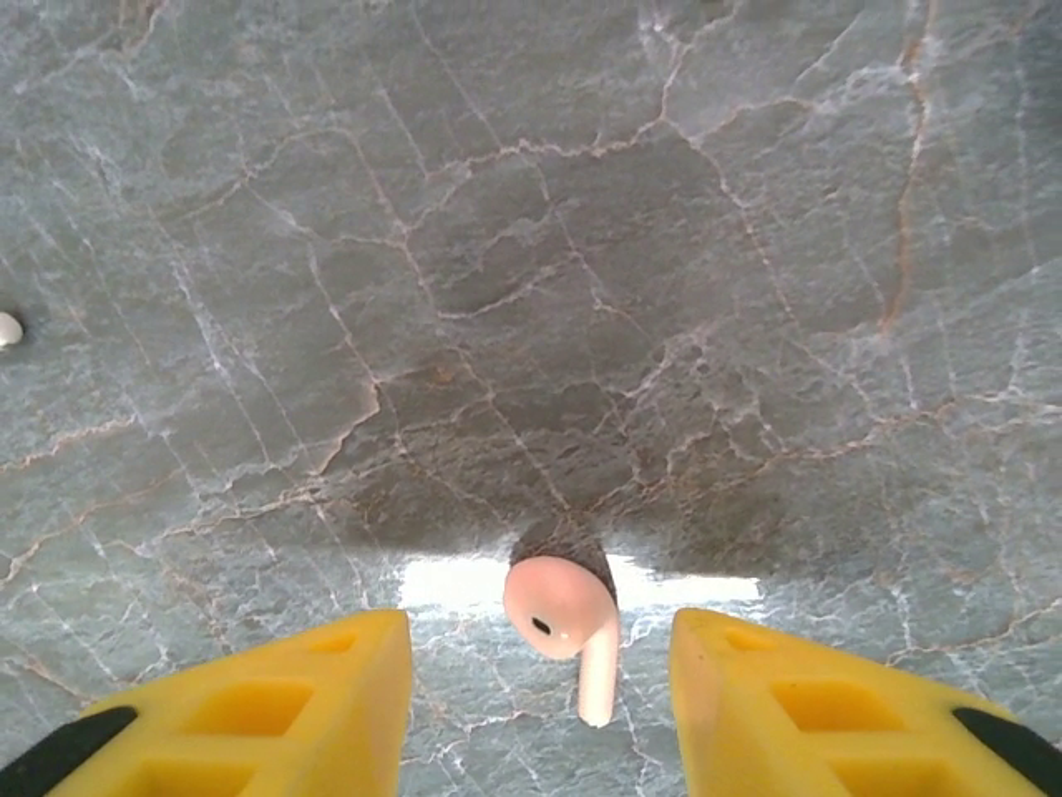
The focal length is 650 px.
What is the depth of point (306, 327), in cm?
10.0
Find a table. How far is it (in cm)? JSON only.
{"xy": [697, 200], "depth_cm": 9.0}
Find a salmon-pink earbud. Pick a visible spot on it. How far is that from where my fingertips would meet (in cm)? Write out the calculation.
Where the fingertips would meet: pixel (540, 637), depth ~ 9.3 cm
Salmon-pink earbud: pixel (561, 610), depth ~ 10.0 cm
Forward = object depth - fingertip depth = 10.0 - 9.3 = 0.7 cm
Right of the fingertips ~ 0.3 cm
Down from the fingertips ~ -0.2 cm
Total distance = sqrt(forward**2 + right**2 + down**2) = sqrt(0.7**2 + 0.3**2 + (-0.2)**2) = 0.8 cm
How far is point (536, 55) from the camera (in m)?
0.087
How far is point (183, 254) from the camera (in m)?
0.098
